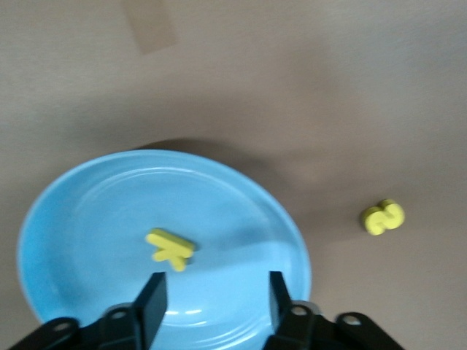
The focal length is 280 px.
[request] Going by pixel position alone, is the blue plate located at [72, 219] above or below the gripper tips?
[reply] Above.
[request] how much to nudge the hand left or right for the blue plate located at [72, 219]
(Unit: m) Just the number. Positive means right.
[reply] -0.101
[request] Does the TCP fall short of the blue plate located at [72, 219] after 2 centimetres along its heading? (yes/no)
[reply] Yes.
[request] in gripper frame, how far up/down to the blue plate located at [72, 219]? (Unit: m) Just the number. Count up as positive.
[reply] 0.032
